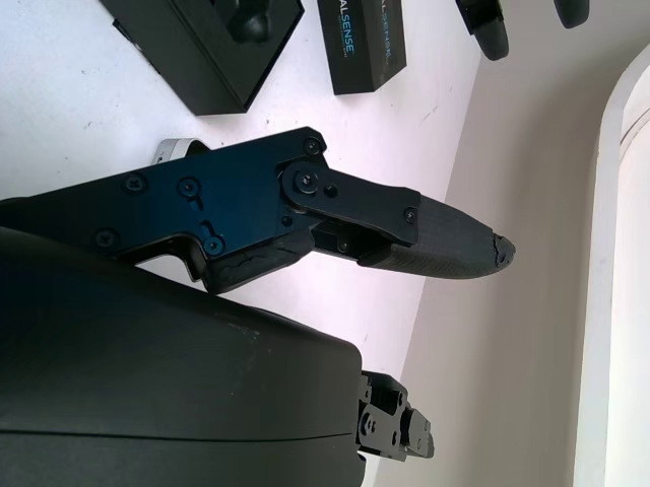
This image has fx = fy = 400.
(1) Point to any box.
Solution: x=204, y=42
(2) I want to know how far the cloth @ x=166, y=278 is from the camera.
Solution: The camera can't see the cloth from here.
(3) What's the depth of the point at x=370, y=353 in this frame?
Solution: Roughly 0.511 metres from the viewpoint.
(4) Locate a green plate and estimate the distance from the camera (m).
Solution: I can't answer that: there isn't a green plate in the photo.
